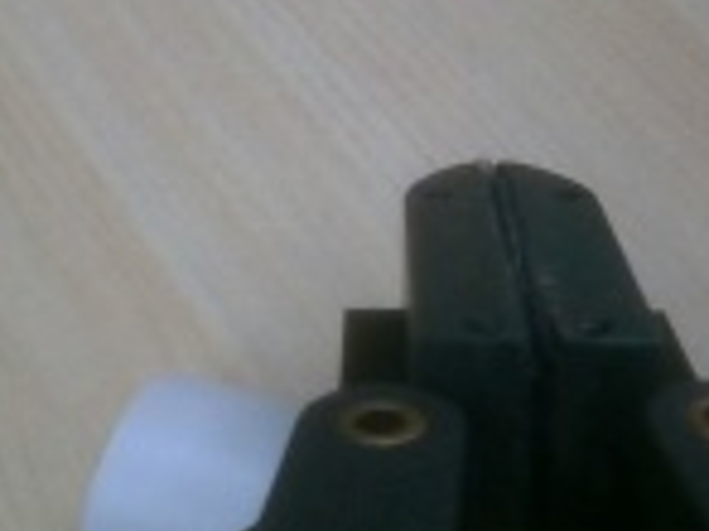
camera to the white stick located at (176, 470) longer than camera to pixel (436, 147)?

No

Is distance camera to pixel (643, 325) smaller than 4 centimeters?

No

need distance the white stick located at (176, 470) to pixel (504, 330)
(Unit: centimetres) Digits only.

3.3

